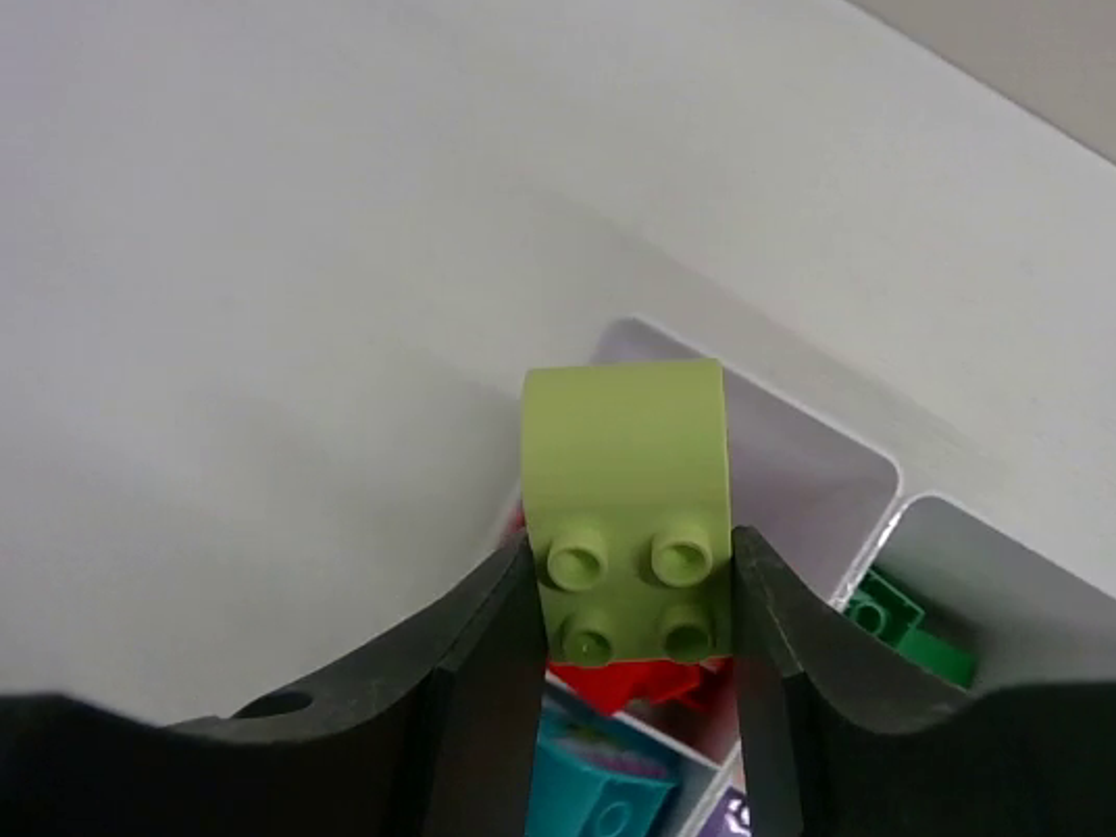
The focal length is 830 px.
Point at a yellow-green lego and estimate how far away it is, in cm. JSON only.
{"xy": [627, 484], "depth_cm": 12.9}
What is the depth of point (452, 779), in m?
0.078
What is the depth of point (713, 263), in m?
0.378
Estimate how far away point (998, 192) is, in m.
0.410
